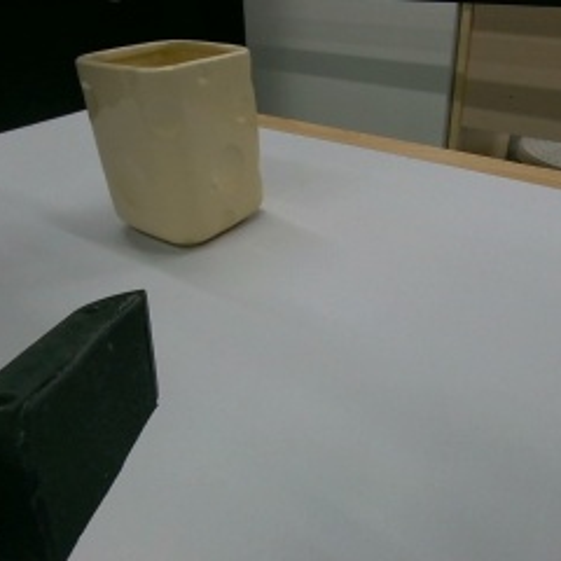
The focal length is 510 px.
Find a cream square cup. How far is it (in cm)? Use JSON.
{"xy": [169, 87], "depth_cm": 26.5}
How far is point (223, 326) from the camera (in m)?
0.26
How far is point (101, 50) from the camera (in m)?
1.17
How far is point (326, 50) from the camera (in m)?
1.57
